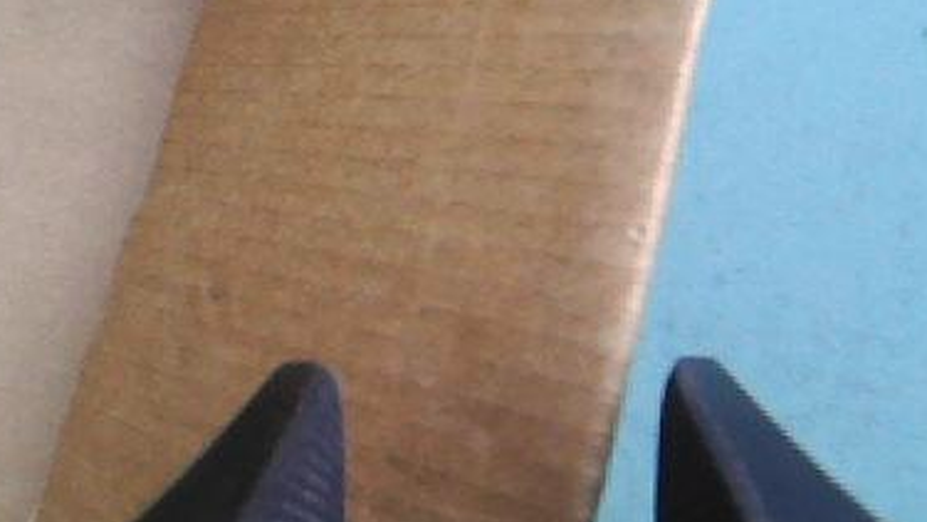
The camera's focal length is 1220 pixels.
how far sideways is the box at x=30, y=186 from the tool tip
Left: 8.4 centimeters
